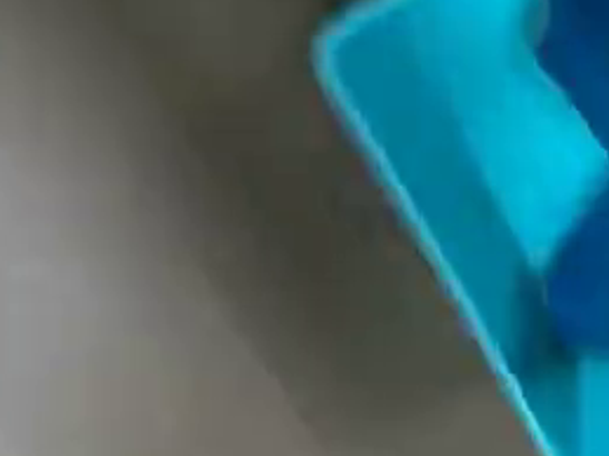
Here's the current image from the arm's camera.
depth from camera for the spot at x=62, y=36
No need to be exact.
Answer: around 0.43 meters
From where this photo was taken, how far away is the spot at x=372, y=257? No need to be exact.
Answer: around 0.48 meters
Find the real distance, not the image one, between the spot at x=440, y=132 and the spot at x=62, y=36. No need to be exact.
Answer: around 0.19 meters
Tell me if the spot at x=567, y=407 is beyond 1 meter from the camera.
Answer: no
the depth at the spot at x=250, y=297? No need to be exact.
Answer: around 0.47 meters
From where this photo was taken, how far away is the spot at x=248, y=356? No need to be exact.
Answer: around 0.48 meters
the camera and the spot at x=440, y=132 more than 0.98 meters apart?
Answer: no
